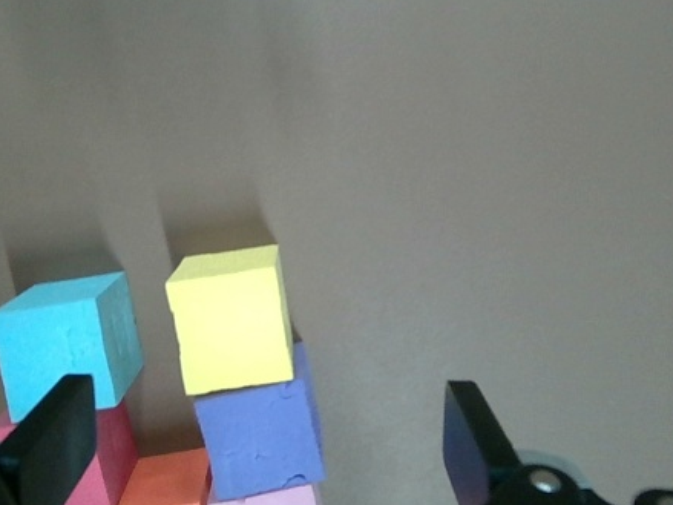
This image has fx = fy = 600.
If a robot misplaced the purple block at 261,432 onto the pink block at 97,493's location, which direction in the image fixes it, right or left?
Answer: right
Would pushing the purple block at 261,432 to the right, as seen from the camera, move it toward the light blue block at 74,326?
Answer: no
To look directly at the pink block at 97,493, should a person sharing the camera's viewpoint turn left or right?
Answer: left
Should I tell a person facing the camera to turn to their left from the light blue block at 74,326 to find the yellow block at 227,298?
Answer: yes
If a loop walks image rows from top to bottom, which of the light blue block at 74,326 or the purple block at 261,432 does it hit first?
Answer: the light blue block
